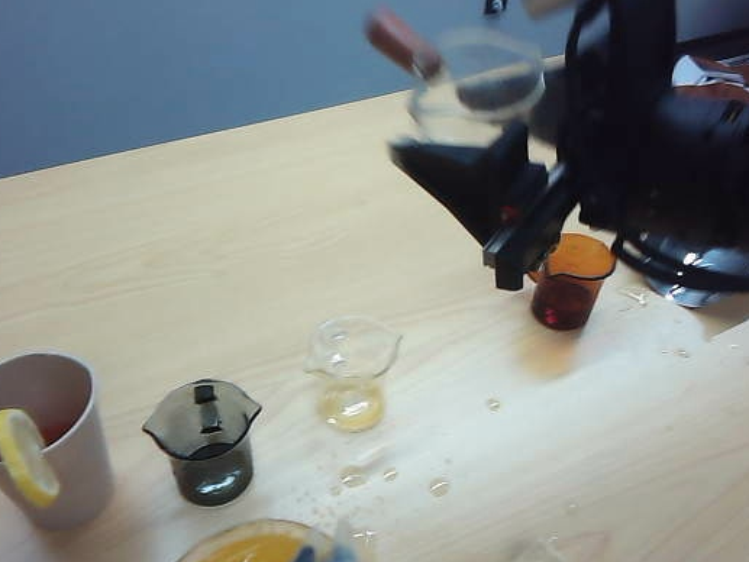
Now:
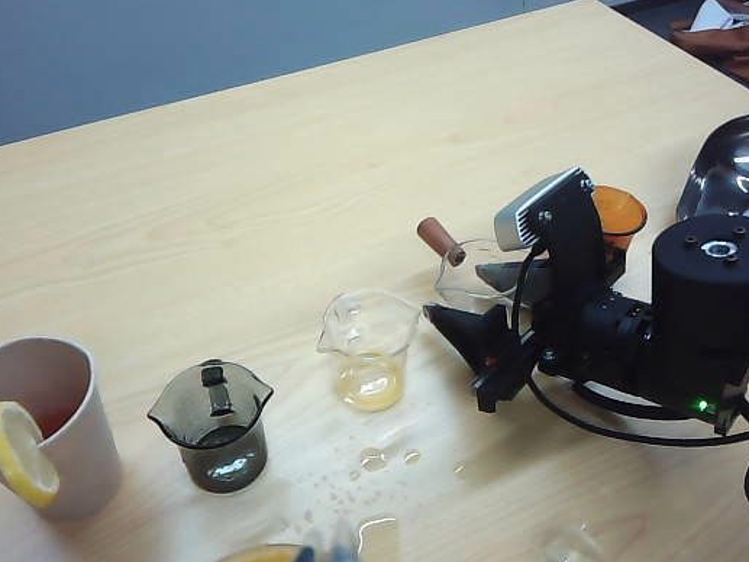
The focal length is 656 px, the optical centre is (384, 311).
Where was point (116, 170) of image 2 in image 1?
[115, 203]
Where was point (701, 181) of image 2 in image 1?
hidden
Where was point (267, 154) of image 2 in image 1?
[259, 191]
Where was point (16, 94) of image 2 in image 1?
[12, 131]
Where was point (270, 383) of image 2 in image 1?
[258, 401]
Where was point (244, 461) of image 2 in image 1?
[230, 476]
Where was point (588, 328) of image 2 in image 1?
moved
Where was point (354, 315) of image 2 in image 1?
[339, 340]
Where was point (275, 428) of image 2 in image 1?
[262, 445]
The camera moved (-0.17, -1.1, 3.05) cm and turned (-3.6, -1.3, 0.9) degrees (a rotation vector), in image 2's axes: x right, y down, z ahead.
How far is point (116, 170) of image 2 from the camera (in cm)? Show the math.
Match in image 1: (115, 203)
Lens distortion: small
With the camera's turn undone = (115, 203) rotated by (3.6, 1.3, -0.9) degrees = (127, 166)
Shift in x = 127 - 116 = 11 px
Pixels from centre = 127 - 384 = -257 px
Depth = (focal length * move right - pixels from centre * move ahead) / shift = (656 * (-0.17) - (-257) * 3.05) / 11 = (-111.52 - (-783.85)) / 11 = 672.33 / 11 = 61.1 cm
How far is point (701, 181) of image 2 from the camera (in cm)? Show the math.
Match in image 1: hidden, so can't triangulate
Estimated depth ~ 57.6 cm
